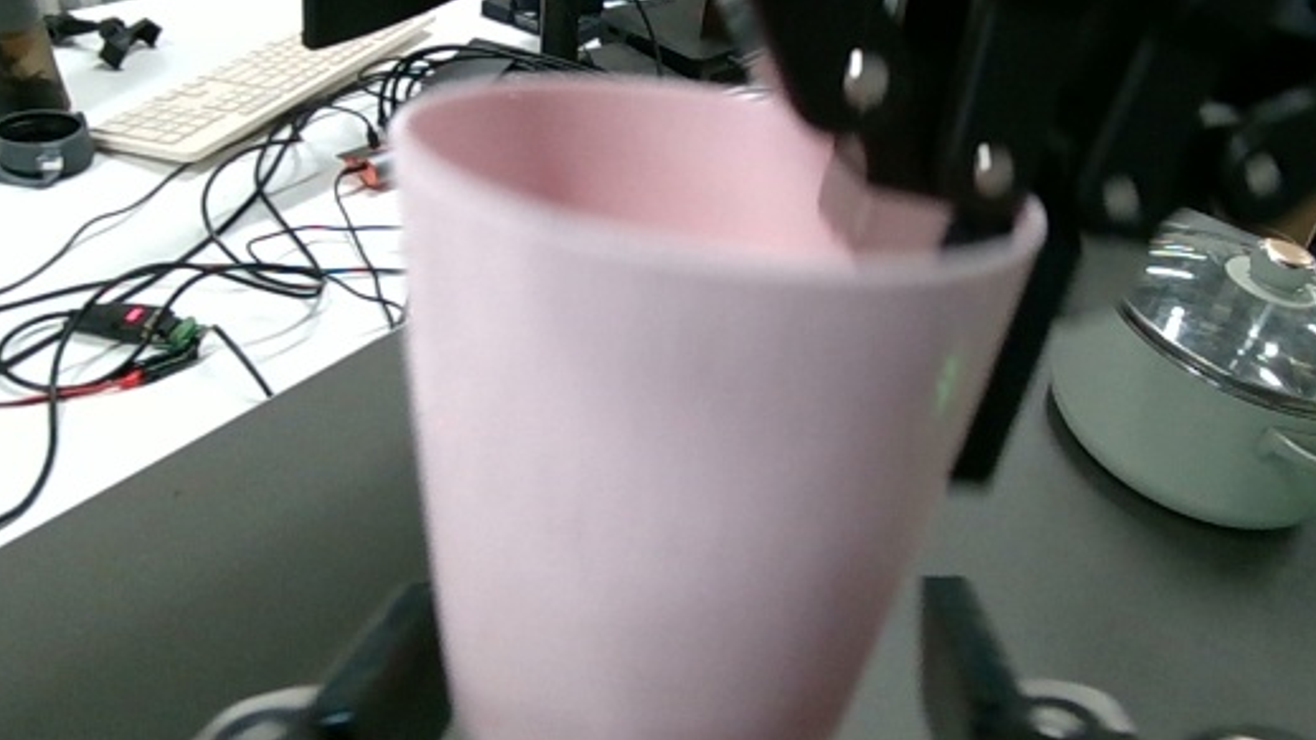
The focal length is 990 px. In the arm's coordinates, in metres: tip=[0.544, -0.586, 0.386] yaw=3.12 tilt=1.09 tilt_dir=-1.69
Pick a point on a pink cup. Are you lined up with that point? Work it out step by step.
Pink cup: pixel (696, 411)
Going straight down, the gripper lands: below the picture
Offset right in the picture ≈ -0.008 m
Offset up in the picture ≈ -0.029 m, ignoring height (the point only appears above the landing spot because of the viewpoint)
Picture right, in the arm's axes = (cos(yaw), sin(yaw)) = (cos(3.12), sin(3.12)) = (-1.000, 0.022)
Picture up, in the arm's axes = (-sin(yaw), cos(yaw)) = (-0.022, -1.000)
Move = offset right × picture right + offset up × picture up = -0.008 × (-1.000, 0.022) + (-0.029) × (-0.022, -1.000) = (0.009, 0.029) m
Goal = tip + move = (0.544, -0.586) + (0.009, 0.029) = (0.553, -0.557) m
Distance to move = √(0.009² + 0.029²) = 0.030 m
Lined up (within 0.02 m)? 0.030 ≥ 0.02, so no
